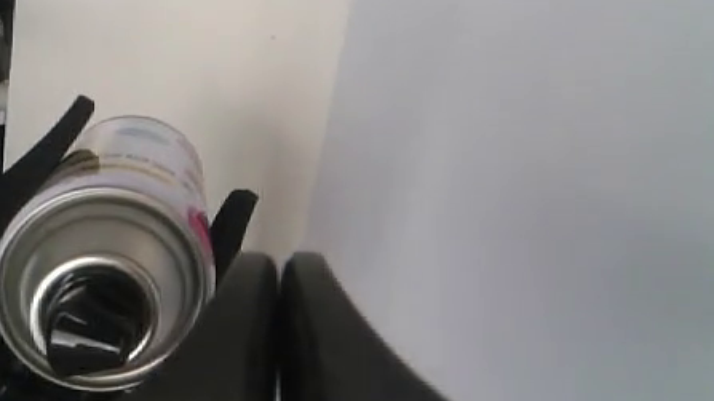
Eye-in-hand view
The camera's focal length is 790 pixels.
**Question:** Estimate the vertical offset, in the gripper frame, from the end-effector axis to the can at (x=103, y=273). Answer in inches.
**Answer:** The gripper should go 1.1 in down.

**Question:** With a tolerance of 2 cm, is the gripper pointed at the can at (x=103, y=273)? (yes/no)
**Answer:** no

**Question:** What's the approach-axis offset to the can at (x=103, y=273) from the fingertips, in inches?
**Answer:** 2.9 in more.

